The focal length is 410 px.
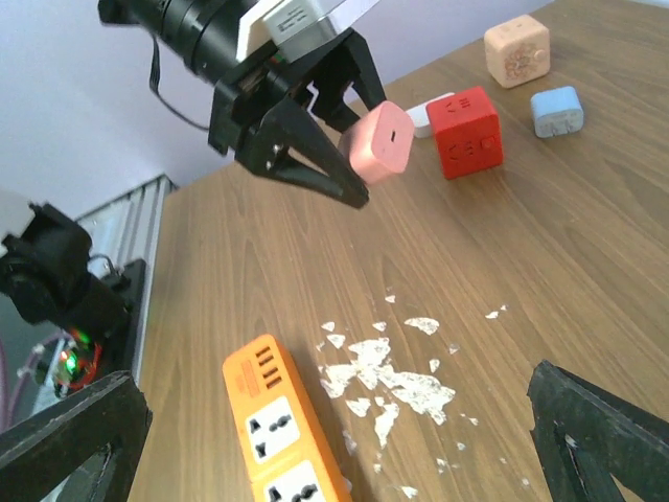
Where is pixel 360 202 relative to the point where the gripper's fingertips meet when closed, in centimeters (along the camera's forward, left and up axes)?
(14.9, -1.4, 6.3)

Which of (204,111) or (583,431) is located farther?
(204,111)

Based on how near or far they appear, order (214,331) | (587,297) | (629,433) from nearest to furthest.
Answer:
(629,433) → (587,297) → (214,331)

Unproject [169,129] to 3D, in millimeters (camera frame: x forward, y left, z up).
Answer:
(647, 264, 196)

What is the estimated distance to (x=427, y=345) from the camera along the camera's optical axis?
12.17 inches

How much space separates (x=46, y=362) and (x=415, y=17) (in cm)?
68.2

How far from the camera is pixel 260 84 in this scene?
0.729 feet

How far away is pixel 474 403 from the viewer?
26.9 centimetres

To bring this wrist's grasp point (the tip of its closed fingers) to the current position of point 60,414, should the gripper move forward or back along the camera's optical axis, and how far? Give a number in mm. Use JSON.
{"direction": "back", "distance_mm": 24}

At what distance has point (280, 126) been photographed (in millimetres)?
212

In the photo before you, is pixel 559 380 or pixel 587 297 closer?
pixel 559 380

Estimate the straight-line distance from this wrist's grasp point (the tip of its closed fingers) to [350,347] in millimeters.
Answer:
241

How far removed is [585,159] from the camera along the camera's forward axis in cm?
37.3

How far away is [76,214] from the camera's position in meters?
0.70

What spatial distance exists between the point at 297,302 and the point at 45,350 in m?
0.33

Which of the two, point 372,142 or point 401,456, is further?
point 401,456

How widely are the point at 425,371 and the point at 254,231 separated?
0.28 m

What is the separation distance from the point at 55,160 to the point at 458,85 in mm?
617

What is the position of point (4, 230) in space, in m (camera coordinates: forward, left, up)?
(0.342, 0.280, 0.019)

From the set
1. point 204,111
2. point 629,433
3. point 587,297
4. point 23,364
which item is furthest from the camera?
point 204,111

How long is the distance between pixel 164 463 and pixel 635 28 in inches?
26.52

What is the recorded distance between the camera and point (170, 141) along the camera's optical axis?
662 millimetres

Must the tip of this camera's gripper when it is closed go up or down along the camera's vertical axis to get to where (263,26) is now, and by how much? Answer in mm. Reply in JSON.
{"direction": "up", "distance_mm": 146}

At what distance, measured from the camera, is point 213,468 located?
306mm

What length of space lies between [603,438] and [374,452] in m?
0.23

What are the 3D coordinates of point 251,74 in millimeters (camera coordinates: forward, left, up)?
(215, 45, 94)

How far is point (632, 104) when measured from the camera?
0.40 meters
